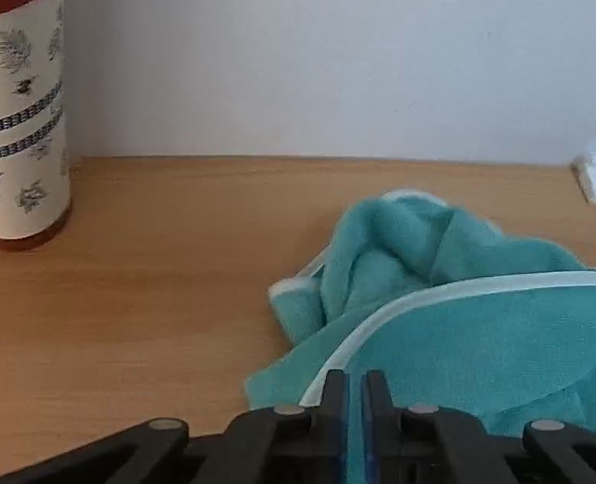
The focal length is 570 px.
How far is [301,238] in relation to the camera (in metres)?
0.347

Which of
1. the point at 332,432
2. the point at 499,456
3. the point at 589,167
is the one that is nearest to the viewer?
the point at 499,456

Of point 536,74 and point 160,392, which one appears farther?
point 536,74

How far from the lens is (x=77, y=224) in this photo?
32.9 cm

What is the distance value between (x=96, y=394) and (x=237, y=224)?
0.134m

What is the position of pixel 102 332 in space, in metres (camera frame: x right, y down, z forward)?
(-0.105, 0.048, 0.289)

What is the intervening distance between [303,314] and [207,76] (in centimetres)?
15.1

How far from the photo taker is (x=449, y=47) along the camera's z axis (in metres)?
0.332

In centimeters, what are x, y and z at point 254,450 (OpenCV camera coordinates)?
(-0.7, 3.2, 8.3)

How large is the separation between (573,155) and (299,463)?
0.414 m

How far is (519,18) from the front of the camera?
0.317m

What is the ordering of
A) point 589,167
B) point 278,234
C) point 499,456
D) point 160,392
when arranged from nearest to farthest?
point 499,456
point 160,392
point 278,234
point 589,167

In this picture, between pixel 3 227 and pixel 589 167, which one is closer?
pixel 3 227

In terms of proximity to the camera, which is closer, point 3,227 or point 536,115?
point 3,227

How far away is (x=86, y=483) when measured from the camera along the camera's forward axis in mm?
80

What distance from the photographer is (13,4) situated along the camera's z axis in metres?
0.192

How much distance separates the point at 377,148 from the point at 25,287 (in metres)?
0.248

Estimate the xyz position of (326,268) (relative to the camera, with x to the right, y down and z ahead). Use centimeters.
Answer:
(1.5, 1.4, 29.3)

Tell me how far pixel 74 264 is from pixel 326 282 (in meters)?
0.146

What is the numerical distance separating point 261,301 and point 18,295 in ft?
0.459

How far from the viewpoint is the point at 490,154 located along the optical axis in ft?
1.348

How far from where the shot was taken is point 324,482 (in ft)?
0.302

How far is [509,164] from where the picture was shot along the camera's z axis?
0.420m
